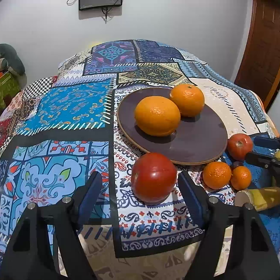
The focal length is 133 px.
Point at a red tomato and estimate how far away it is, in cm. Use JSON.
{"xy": [153, 178], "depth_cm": 11.1}
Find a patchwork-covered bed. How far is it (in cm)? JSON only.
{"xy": [71, 108], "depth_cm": 23.5}
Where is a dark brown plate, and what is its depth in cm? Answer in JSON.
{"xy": [200, 140], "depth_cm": 19.8}
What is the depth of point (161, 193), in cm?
11.1
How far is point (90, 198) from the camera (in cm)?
8.2
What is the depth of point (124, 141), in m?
0.190
